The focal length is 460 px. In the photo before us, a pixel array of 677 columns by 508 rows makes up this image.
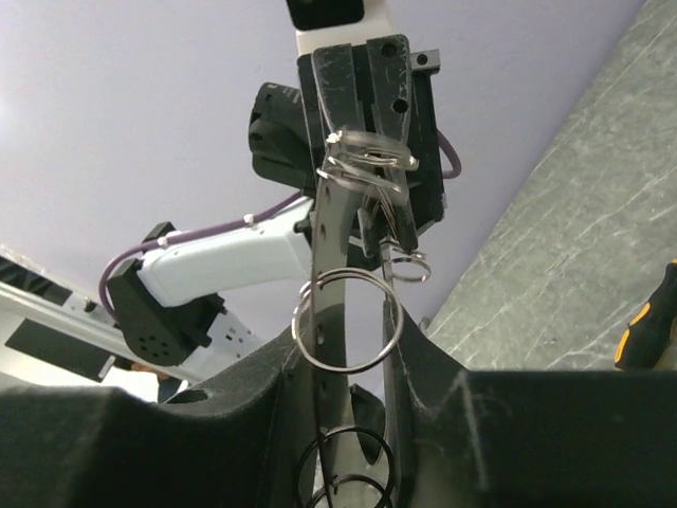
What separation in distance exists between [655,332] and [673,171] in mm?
179

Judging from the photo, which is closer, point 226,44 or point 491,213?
point 226,44

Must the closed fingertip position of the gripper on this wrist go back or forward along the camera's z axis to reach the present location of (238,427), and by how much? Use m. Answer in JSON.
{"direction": "back", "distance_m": 0.091}

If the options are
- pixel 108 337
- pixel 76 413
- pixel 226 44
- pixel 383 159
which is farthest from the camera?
pixel 108 337

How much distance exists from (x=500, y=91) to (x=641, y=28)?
198 millimetres

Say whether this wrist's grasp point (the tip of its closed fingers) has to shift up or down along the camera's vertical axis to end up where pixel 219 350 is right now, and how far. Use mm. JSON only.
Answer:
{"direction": "down", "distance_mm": 87}

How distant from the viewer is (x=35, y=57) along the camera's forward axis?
2.388 ft

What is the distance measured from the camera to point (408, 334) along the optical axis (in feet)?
0.349

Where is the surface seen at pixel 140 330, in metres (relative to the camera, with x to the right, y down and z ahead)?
(-0.199, 0.077, 0.478)

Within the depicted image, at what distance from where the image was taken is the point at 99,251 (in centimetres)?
84.9

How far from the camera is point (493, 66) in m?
0.674

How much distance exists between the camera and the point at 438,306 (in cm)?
84.1

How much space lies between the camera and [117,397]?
0.127 feet

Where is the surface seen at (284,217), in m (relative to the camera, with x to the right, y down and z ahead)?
(-0.047, -0.032, 0.405)

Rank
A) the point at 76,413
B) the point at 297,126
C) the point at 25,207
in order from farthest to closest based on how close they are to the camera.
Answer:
the point at 25,207 > the point at 297,126 > the point at 76,413

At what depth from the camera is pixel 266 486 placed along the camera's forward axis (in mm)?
72

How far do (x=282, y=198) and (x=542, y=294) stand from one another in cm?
44.0

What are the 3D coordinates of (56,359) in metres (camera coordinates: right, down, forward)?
(-0.669, 0.250, 1.143)

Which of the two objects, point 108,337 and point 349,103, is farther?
point 108,337

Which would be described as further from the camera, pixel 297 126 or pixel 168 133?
pixel 168 133

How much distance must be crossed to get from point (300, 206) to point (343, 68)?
0.186m

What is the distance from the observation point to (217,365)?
0.513 metres

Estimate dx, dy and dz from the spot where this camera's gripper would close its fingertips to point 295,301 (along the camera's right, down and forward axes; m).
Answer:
(-0.083, 0.068, 0.703)

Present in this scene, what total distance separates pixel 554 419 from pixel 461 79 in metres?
0.732

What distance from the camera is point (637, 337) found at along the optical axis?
13.11 inches

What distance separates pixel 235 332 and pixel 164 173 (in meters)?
0.380

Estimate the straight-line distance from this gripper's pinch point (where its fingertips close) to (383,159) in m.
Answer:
0.077
